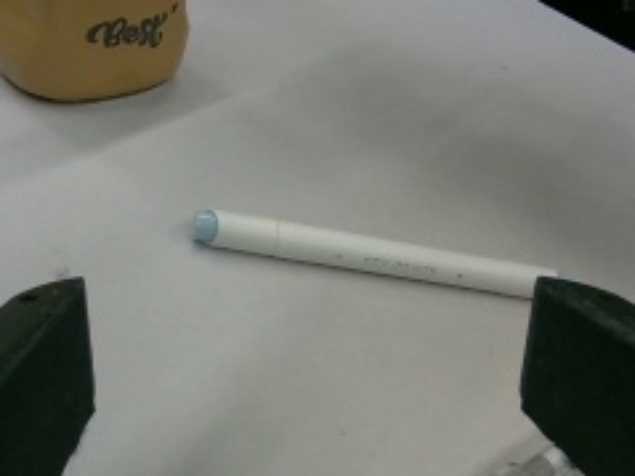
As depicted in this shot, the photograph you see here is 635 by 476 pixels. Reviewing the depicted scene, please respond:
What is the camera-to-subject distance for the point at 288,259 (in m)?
0.20

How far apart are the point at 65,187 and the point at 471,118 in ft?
0.72

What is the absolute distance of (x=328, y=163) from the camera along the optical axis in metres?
0.25

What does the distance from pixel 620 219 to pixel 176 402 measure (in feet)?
0.80

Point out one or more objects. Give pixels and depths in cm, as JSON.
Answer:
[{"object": "tan cup", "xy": [83, 19], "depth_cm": 20.2}, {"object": "white pen", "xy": [373, 256], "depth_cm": 20.7}]

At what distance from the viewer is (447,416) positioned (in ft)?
0.59

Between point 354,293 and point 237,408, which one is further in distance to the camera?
point 354,293

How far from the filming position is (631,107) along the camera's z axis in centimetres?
40.7

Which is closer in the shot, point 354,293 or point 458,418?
point 458,418

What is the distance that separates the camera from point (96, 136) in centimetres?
21.8

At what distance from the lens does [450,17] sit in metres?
0.42

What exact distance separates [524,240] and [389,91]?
0.11 metres

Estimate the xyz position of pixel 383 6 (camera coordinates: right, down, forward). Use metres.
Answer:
(0.043, -0.156, 0.404)

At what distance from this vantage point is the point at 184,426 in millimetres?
148

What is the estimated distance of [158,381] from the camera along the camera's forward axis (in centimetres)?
15.4

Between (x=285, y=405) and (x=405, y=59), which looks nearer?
(x=285, y=405)

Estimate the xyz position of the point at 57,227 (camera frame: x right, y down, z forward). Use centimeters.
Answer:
(-8.5, -0.3, 18.0)

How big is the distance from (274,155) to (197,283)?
0.269 ft
